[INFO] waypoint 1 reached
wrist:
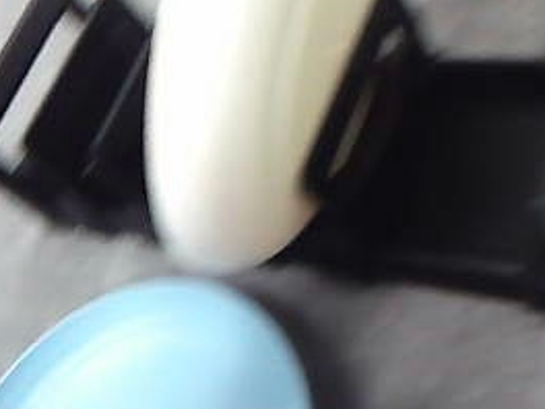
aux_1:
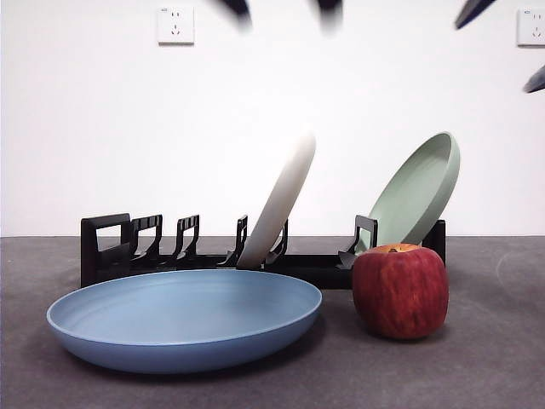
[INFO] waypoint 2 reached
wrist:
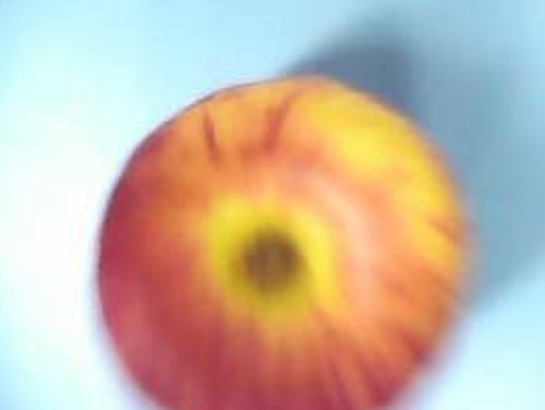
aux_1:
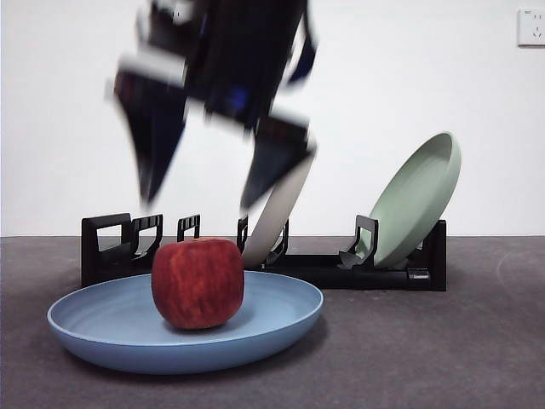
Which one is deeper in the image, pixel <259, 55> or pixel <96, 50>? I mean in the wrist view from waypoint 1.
I think pixel <96, 50>.
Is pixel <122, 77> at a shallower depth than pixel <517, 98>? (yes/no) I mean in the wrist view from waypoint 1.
No
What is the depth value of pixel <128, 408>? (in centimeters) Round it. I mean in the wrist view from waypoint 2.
Looks like 23 cm.
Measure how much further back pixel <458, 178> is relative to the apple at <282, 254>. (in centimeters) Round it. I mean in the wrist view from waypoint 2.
6 cm farther.
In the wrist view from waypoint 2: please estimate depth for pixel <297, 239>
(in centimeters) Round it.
15 cm.
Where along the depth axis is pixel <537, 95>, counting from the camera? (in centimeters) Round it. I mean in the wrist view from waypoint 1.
Estimated at 41 cm.
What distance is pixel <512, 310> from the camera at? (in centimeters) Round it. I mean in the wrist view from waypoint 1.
That's 37 cm.
